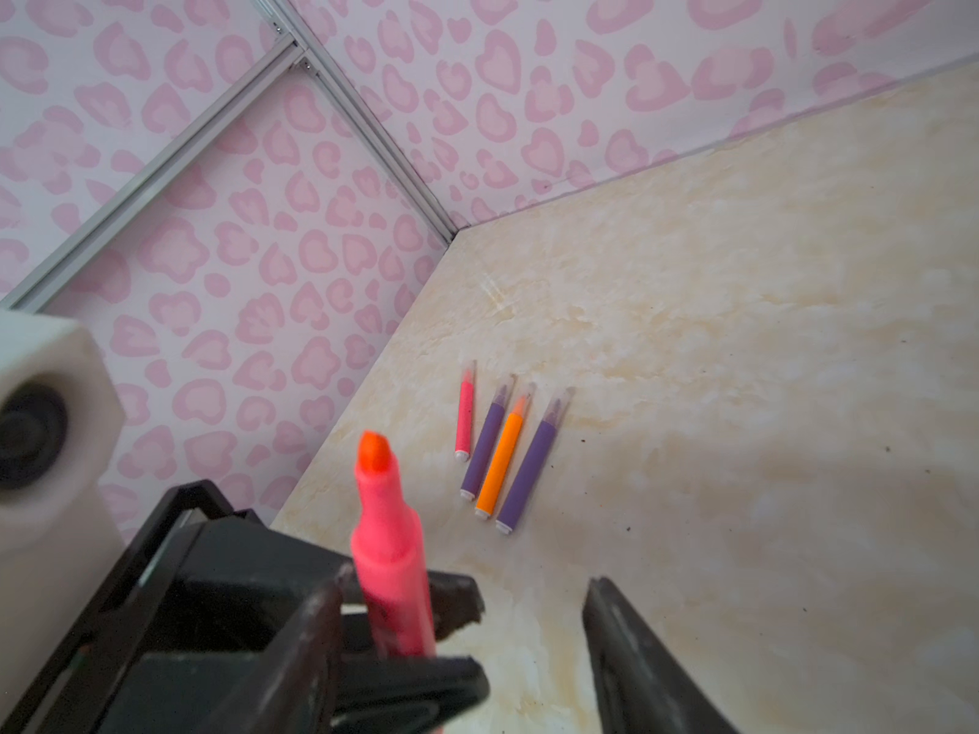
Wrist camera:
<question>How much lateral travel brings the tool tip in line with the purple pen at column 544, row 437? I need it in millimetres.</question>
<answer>Right by 79 millimeters</answer>
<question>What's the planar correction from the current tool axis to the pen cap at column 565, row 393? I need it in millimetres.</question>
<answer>Right by 102 millimeters, down by 108 millimeters</answer>
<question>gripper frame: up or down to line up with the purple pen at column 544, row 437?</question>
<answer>Down</answer>
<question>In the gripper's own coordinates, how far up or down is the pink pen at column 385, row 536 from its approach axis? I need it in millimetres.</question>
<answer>Up by 25 millimeters</answer>
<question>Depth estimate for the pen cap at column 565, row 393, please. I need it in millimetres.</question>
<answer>390 millimeters</answer>
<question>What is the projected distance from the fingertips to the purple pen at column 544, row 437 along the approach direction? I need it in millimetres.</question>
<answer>242 millimeters</answer>
